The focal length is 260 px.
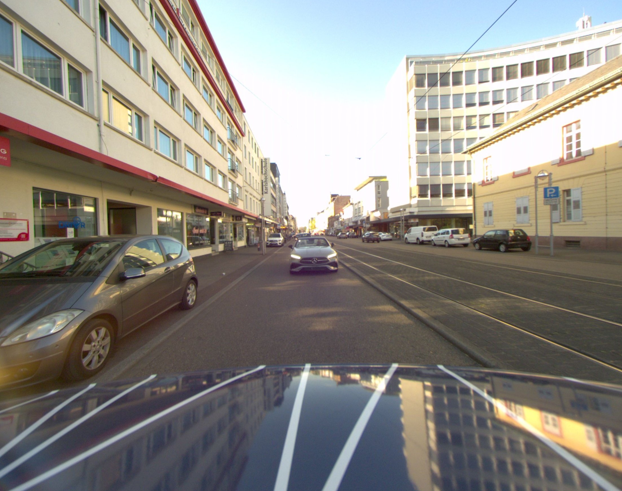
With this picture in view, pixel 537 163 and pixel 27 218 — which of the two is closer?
pixel 27 218

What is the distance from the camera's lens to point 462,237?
21.3m

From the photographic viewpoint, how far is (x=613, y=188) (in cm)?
1372

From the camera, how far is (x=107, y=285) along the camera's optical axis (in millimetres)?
3283

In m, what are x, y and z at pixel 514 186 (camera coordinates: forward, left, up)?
(19.93, -15.77, 4.54)

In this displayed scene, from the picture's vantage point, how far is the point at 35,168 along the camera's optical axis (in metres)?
5.91

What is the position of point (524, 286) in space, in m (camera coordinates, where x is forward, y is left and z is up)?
(7.03, -5.73, -1.10)

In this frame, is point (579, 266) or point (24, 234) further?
point (579, 266)

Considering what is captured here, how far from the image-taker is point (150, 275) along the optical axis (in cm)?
420

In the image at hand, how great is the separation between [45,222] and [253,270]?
729 cm

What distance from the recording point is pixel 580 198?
50.4ft

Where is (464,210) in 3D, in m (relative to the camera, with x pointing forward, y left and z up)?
(37.20, -22.12, 5.05)

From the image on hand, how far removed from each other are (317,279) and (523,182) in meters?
19.4

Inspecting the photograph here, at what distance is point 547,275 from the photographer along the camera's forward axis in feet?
27.7

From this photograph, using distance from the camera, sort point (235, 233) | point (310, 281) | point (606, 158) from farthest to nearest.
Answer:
point (235, 233), point (606, 158), point (310, 281)

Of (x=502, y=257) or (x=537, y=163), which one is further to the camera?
(x=537, y=163)

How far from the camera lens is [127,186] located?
8.59 meters

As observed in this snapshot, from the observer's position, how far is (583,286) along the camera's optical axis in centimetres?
686

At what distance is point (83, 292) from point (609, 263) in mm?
17240

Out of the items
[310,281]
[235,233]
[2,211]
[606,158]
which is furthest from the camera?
[235,233]

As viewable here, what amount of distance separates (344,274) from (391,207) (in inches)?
1588

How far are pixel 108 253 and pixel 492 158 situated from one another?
2780 cm

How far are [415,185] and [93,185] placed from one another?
3768cm
